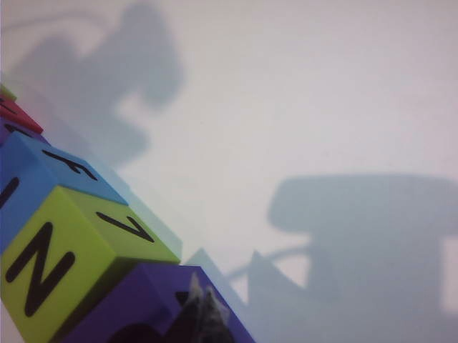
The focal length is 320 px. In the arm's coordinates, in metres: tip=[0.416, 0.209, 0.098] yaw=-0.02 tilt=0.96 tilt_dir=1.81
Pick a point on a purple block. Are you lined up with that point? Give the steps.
Purple block: at (142, 307)
Spot straight below the gripper: (261, 296)
Offset right in the picture ~ -0.029 m
Offset up in the picture ~ -0.005 m
Picture right, in the arm's axes = (cos(yaw), sin(yaw)) = (cos(-0.02), sin(-0.02)) = (1.000, -0.020)
Picture up, in the arm's axes = (-sin(yaw), cos(yaw)) = (0.020, 1.000)
Move = offset right * picture right + offset up * picture up = -0.029 * (1.000, -0.020) + (-0.005) * (0.020, 1.000) = (-0.029, -0.004) m
Target = tip + move = (0.416, 0.209) + (-0.029, -0.004) = (0.387, 0.205) m
Distance to move = sqrt((-0.029)**2 + (-0.004)**2) = 0.029 m
Lined up (within 0.02 m)? 0.029 >= 0.02, so no
